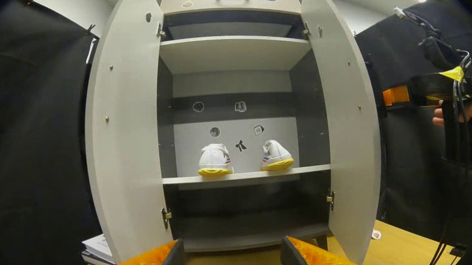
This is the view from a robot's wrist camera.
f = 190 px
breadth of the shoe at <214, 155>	7.1 cm
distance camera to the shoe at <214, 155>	44.5 cm
